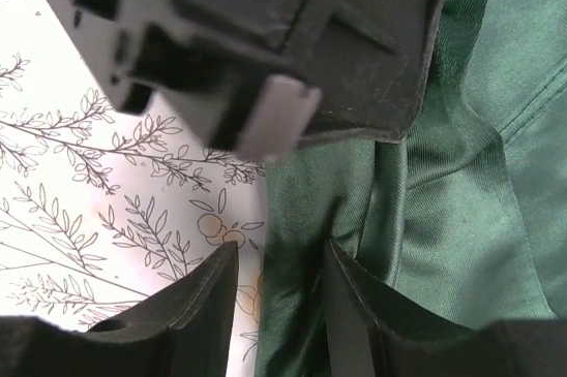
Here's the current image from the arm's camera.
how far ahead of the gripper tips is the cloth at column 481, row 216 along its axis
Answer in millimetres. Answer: The along-axis distance from the fingertips to the cloth at column 481, row 216 works out to 12 mm.
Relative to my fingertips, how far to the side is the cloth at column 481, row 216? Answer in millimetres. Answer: The off-center distance of the cloth at column 481, row 216 from the gripper centerline is 77 mm right.
